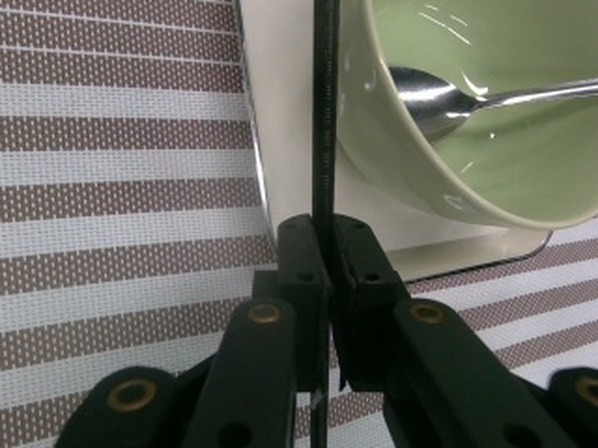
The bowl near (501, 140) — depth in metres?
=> 0.184 m
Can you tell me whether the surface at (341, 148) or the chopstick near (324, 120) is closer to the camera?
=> the chopstick near (324, 120)
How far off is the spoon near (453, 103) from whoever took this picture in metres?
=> 0.156 m
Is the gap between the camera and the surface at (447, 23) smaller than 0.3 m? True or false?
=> true
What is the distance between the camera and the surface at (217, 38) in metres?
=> 0.157 m
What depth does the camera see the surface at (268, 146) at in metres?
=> 0.158 m
